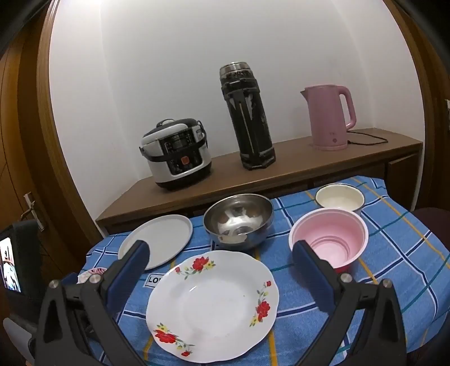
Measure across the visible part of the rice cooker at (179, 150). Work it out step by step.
Actual size ≈ 19.8 cm
Edge pixels: (148, 164), (206, 139)
Apparent size = √((206 - 148)² + (164 - 139)²) = 63 px
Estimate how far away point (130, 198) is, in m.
0.601
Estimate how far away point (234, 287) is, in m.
0.221
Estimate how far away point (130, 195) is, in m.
0.649
